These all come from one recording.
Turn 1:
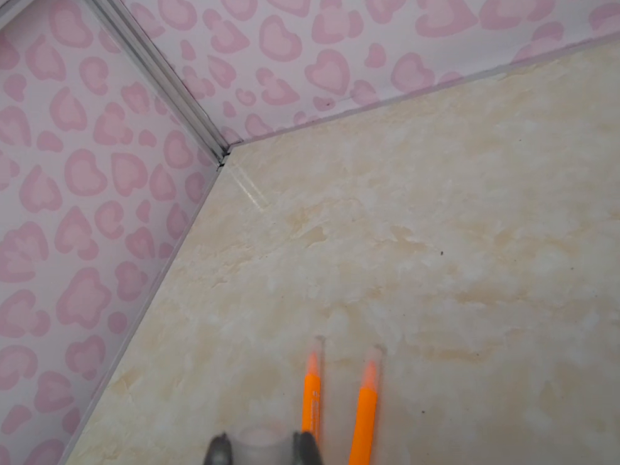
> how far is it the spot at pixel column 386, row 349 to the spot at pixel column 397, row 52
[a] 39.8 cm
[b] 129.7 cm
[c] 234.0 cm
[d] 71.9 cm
[a]
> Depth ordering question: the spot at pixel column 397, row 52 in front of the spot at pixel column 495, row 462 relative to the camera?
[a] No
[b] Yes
[a]
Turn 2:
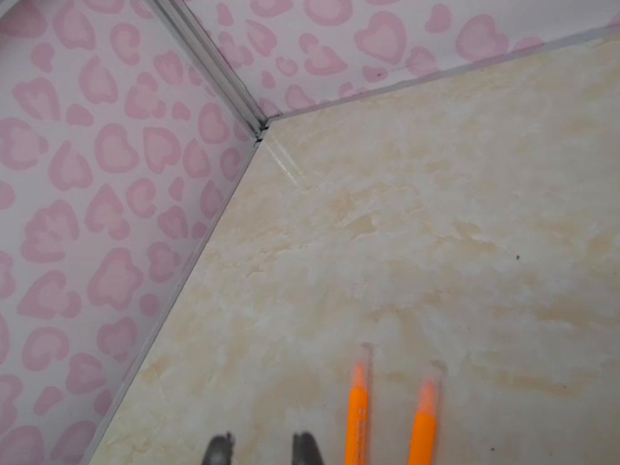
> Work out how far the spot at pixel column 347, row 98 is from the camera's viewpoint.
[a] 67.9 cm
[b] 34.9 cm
[a]
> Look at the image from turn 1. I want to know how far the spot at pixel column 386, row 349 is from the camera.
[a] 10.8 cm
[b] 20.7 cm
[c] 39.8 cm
[c]
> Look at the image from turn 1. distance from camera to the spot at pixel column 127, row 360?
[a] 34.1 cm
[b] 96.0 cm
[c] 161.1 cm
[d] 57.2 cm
[d]
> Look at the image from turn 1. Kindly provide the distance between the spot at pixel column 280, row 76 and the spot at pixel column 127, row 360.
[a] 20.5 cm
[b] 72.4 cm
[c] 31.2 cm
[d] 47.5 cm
[d]
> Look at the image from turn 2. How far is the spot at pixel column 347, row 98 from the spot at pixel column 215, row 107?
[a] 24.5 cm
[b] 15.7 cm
[a]
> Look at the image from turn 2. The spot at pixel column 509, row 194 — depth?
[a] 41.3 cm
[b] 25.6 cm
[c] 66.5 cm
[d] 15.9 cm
[a]
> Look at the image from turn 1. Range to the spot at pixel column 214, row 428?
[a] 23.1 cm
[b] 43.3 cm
[b]
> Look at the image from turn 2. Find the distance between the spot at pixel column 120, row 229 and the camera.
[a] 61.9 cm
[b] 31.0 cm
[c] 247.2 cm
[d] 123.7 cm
[a]
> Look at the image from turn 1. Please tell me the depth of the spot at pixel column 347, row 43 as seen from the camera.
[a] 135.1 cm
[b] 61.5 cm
[b]
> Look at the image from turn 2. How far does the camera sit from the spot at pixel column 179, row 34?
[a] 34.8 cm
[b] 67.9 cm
[b]
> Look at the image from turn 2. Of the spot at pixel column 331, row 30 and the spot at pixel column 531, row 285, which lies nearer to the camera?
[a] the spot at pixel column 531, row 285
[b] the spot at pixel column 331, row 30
[a]
